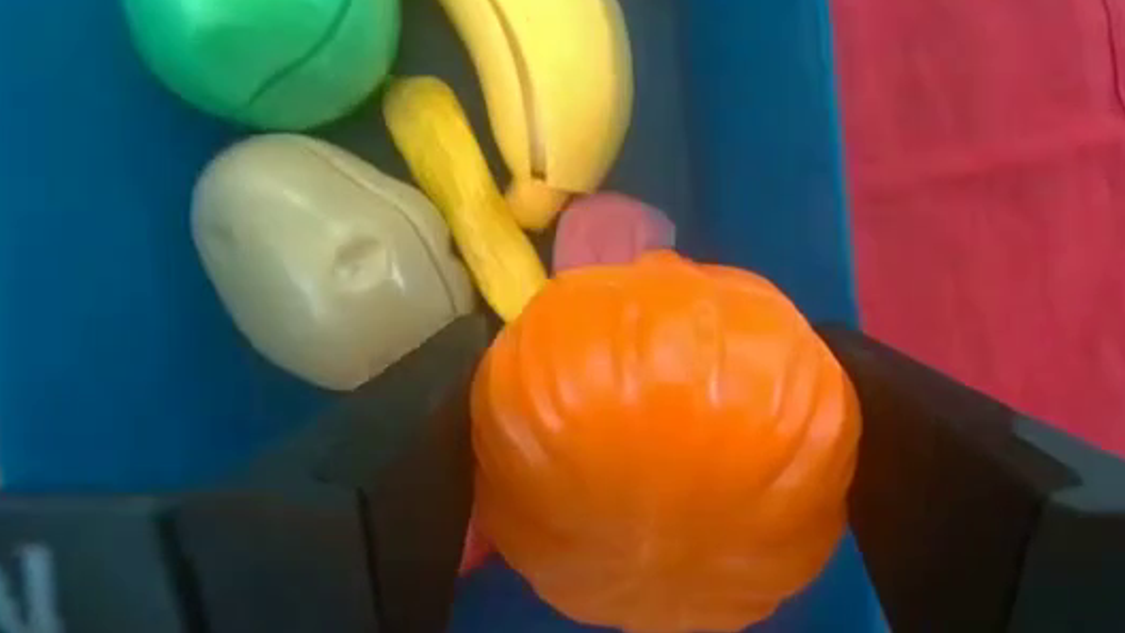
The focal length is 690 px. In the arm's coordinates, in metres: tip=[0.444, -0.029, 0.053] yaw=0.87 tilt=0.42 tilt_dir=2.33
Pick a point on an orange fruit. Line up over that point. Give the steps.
Orange fruit: pixel (663, 435)
Going straight down, the gripper lands at: (654, 366)
Gap right in the picture ~ -0.004 m
Gap up in the picture ~ -0.005 m
Picture right, in the arm's axes = (cos(yaw), sin(yaw)) = (cos(0.87), sin(0.87)) = (0.645, 0.764)
Picture up, in the arm's axes = (-sin(yaw), cos(yaw)) = (-0.764, 0.645)
Move = gap right * picture right + gap up * picture up = -0.004 * (0.645, 0.764) + (-0.005) * (-0.764, 0.645) = (0.001, -0.006) m
New position = tip + move = (0.444, -0.029) + (0.001, -0.006) = (0.445, -0.035) m
Length of the move = sqrt(0.001**2 + (-0.006)**2) = 0.006 m
Lined up to begin with (within 0.02 m)? 0.006 < 0.02, so yes
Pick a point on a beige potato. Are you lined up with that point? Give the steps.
Beige potato: pixel (324, 263)
Going straight down, the gripper lands at: (654, 366)
Gap right in the picture ~ -0.059 m
Gap up in the picture ~ 0.017 m
Picture right, in the arm's axes = (cos(yaw), sin(yaw)) = (cos(0.87), sin(0.87)) = (0.645, 0.764)
Picture up, in the arm's axes = (-sin(yaw), cos(yaw)) = (-0.764, 0.645)
Move = gap right * picture right + gap up * picture up = -0.059 * (0.645, 0.764) + 0.017 * (-0.764, 0.645) = (-0.051, -0.034) m
New position = tip + move = (0.444, -0.029) + (-0.051, -0.034) = (0.393, -0.063) m
Length of the move = sqrt((-0.051)**2 + (-0.034)**2) = 0.061 m
Lined up (within 0.02 m)? 0.061 >= 0.02, so no
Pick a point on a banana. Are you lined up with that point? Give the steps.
Banana: pixel (527, 28)
Going straight down, the gripper lands at: (654, 366)
Gap right in the picture ~ -0.022 m
Gap up in the picture ~ 0.064 m
Picture right, in the arm's axes = (cos(yaw), sin(yaw)) = (cos(0.87), sin(0.87)) = (0.645, 0.764)
Picture up, in the arm's axes = (-sin(yaw), cos(yaw)) = (-0.764, 0.645)
Move = gap right * picture right + gap up * picture up = -0.022 * (0.645, 0.764) + 0.064 * (-0.764, 0.645) = (-0.063, 0.024) m
New position = tip + move = (0.444, -0.029) + (-0.063, 0.024) = (0.381, -0.005) m
Length of the move = sqrt((-0.063)**2 + 0.024**2) = 0.067 m
Lined up (within 0.02 m)? 0.067 >= 0.02, so no
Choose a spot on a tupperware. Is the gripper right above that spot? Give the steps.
Tupperware: pixel (37, 331)
Going straight down, the gripper lands at: (654, 366)
Gap right in the picture ~ -0.091 m
Gap up in the picture ~ 0.006 m
Picture right, in the arm's axes = (cos(yaw), sin(yaw)) = (cos(0.87), sin(0.87)) = (0.645, 0.764)
Picture up, in the arm's axes = (-sin(yaw), cos(yaw)) = (-0.764, 0.645)
Move = gap right * picture right + gap up * picture up = -0.091 * (0.645, 0.764) + 0.006 * (-0.764, 0.645) = (-0.063, -0.066) m
New position = tip + move = (0.444, -0.029) + (-0.063, -0.066) = (0.381, -0.095) m
Length of the move = sqrt((-0.063)**2 + (-0.066)**2) = 0.091 m
Lined up (within 0.02 m)? 0.091 >= 0.02, so no
